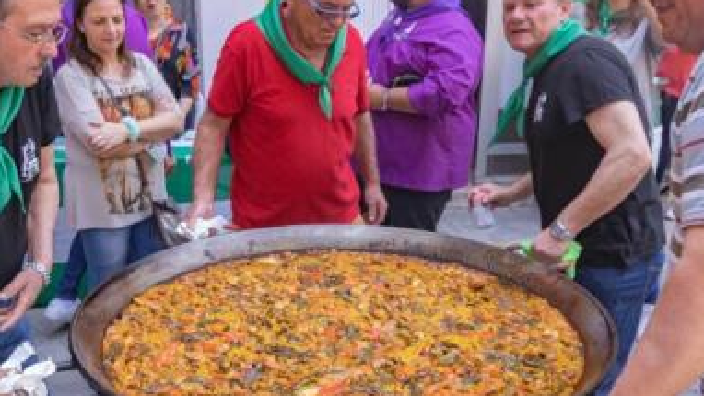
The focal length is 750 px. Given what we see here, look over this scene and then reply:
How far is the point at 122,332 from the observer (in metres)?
2.36

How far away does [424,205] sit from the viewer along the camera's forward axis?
4114mm

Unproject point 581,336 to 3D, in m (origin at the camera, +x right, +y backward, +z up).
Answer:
(0.72, -2.40, -0.43)

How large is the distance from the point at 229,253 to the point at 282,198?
0.44 meters

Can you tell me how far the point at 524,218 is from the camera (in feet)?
23.3

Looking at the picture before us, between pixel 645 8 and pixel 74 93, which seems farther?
pixel 645 8

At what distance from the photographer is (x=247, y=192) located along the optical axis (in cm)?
327

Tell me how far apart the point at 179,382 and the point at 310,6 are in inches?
60.6

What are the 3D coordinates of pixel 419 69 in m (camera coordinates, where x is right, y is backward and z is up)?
(0.35, -3.95, 0.68)

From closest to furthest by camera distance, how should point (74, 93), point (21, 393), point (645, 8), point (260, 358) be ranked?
1. point (21, 393)
2. point (260, 358)
3. point (74, 93)
4. point (645, 8)

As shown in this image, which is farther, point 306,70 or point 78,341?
point 306,70

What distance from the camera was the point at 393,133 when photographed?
4.02m

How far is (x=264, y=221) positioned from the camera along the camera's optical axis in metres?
3.25

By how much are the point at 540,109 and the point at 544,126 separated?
7 cm

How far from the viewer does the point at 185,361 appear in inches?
89.2

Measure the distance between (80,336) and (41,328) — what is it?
2823 millimetres

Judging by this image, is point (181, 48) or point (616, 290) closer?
point (616, 290)

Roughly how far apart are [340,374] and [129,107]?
7.23 ft

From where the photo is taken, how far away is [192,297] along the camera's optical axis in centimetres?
259

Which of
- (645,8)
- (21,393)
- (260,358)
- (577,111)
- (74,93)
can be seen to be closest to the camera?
(21,393)

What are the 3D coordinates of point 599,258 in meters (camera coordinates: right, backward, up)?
(0.96, -2.99, -0.24)

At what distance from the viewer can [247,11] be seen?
20.4 feet

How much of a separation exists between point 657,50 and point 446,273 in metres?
3.09
